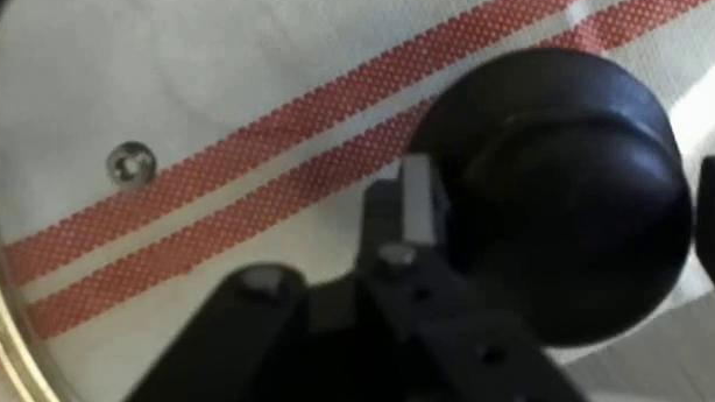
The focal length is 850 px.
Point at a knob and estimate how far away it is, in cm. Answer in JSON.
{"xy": [574, 234], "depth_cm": 15.5}
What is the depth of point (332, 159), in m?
0.200
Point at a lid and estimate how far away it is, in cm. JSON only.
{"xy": [469, 1], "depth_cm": 19.6}
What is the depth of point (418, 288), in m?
0.118
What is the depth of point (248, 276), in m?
0.117
